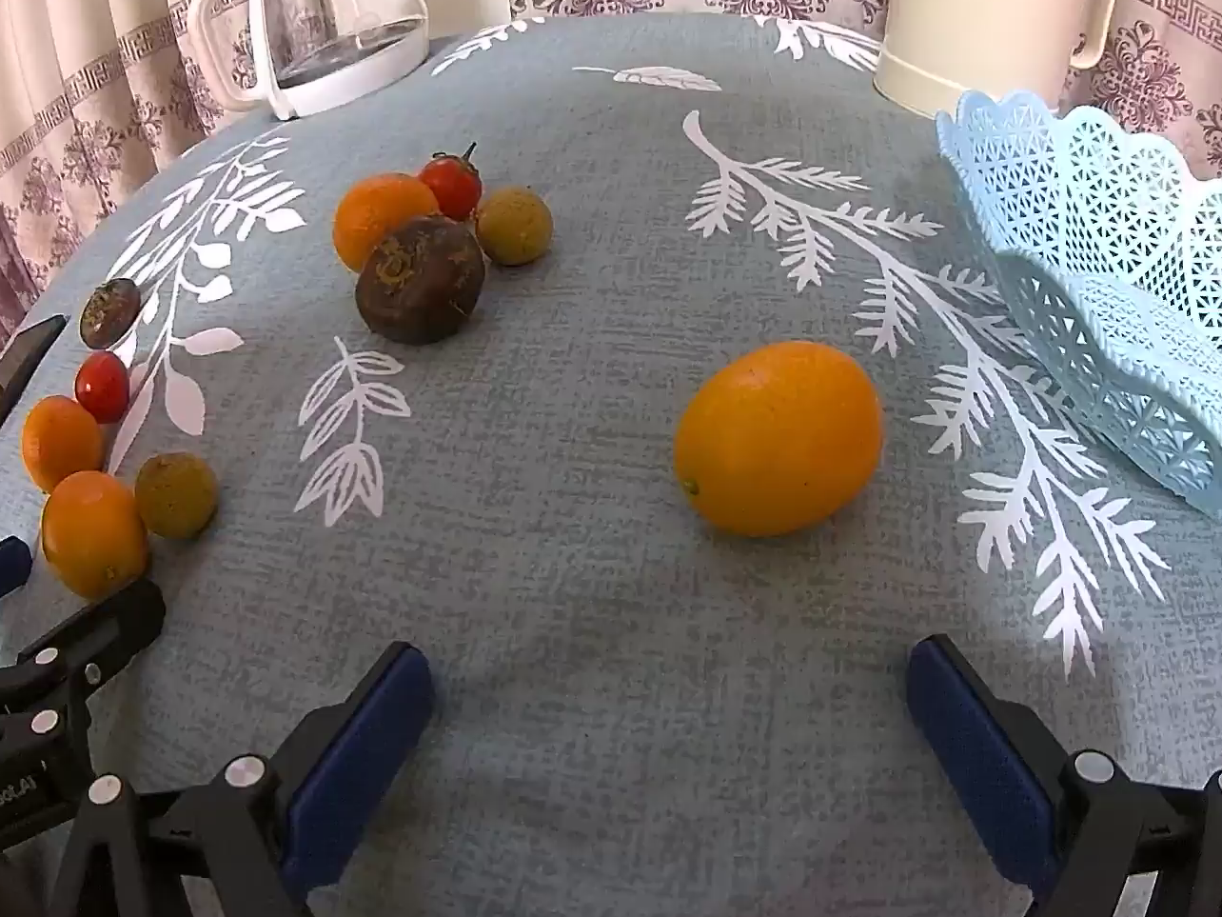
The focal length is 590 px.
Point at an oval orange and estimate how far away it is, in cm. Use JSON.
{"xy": [777, 437], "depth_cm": 10.7}
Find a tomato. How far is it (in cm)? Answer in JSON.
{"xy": [450, 184], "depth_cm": 19.1}
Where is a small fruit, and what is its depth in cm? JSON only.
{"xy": [514, 226], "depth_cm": 17.4}
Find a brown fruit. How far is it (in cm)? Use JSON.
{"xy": [421, 292], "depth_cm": 15.1}
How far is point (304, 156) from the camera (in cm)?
27.1
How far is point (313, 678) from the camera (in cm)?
10.6
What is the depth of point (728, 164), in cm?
21.7
